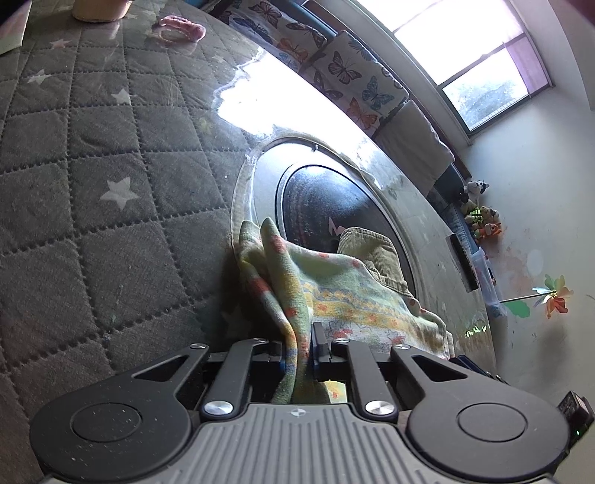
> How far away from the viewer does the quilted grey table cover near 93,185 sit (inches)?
4.9
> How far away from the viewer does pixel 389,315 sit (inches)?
9.2
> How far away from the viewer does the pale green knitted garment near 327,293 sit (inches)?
8.0
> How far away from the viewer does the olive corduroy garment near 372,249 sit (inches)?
11.4
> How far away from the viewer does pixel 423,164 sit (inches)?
68.9
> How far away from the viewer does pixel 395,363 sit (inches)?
3.5
